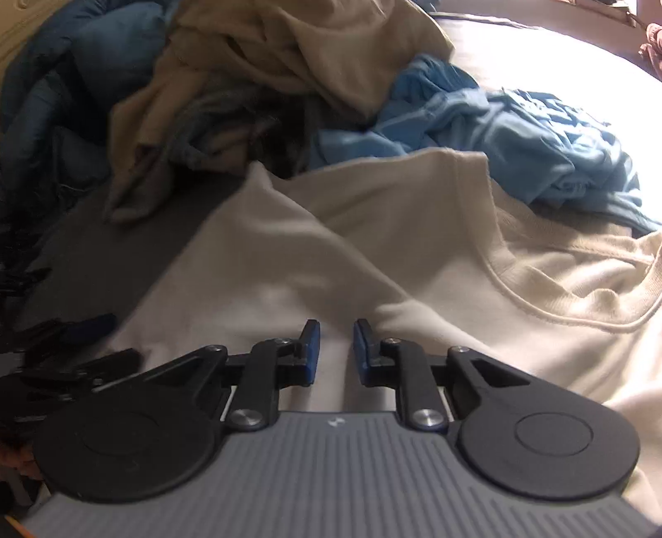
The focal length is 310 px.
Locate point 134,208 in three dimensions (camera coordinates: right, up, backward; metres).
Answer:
(-0.229, 0.054, -0.293)

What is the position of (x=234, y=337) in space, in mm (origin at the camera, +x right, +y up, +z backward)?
(-60, -48, -171)

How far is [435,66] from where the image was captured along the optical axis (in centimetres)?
28.2

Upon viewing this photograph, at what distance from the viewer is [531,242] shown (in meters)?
0.178

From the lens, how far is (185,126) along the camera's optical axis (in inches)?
10.50

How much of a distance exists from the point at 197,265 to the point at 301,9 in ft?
0.808

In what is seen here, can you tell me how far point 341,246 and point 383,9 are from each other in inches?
11.37

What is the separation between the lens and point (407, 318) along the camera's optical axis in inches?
5.56

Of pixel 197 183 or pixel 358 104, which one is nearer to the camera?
pixel 358 104

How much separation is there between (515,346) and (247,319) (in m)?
0.151

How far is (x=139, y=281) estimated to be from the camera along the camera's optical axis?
0.765 ft

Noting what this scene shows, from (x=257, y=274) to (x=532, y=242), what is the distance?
0.185m

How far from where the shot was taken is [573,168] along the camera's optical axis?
181 millimetres

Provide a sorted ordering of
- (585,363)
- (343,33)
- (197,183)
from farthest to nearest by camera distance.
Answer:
(197,183) → (343,33) → (585,363)

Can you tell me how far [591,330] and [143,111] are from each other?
1.478 feet

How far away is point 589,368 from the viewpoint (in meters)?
0.110

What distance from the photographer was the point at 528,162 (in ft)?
0.607

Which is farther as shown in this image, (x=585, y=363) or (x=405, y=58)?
(x=405, y=58)

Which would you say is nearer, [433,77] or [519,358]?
[519,358]

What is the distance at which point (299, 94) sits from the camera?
0.265 meters

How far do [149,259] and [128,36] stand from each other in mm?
515

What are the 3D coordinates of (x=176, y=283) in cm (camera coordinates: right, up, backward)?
(-11.7, -2.0, -20.5)

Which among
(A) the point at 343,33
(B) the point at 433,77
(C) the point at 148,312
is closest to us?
(C) the point at 148,312
